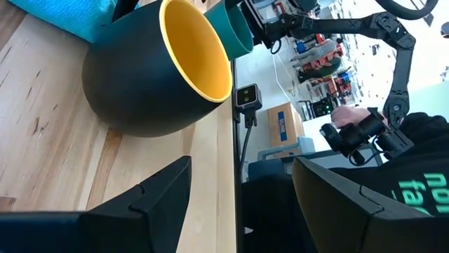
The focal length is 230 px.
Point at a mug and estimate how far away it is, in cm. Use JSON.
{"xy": [158, 77], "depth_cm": 15.4}
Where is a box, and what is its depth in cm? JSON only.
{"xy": [284, 117], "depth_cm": 321.5}
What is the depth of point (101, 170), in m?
0.198
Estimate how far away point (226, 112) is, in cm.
44.4
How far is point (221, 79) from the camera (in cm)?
21.8
